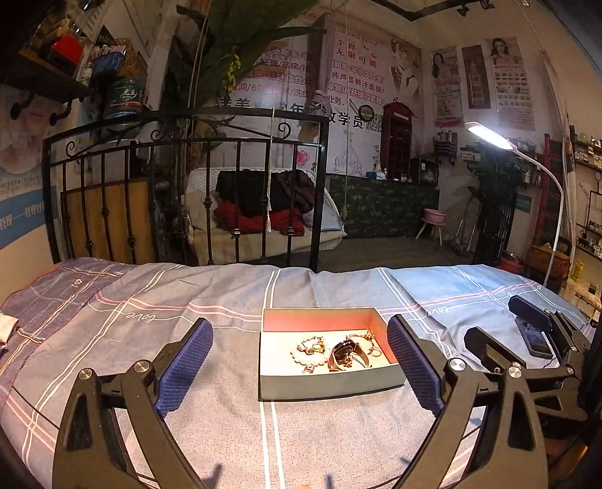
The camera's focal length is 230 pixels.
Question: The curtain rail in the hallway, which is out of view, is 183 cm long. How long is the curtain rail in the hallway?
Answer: 183 cm

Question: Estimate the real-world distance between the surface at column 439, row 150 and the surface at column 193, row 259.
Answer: approx. 347 cm

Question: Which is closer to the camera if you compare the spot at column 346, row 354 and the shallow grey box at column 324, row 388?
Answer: the shallow grey box

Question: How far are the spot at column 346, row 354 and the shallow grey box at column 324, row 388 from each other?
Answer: approx. 8 cm

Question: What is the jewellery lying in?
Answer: The jewellery is lying in a shallow open box.

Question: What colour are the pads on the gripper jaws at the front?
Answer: The pads on the gripper jaws are blue.

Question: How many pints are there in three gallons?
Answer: 24 pints

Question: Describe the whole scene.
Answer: A bed with a patterned cover fills the front of the view, with an open box of jewellery on it and gripper jaws on either side. Behind it are a black metal bed frame, a heap of dark and red fabric, and walls with posters and Chinese writing. A bright lamp on a curved neck stands on the right.

